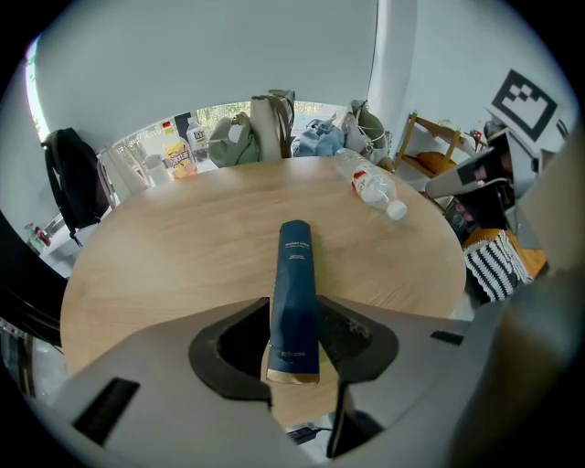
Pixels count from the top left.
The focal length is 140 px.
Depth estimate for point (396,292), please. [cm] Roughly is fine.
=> Roughly 15 cm.
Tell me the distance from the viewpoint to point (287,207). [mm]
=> About 240 mm.
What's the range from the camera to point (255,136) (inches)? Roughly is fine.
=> Around 15 in.
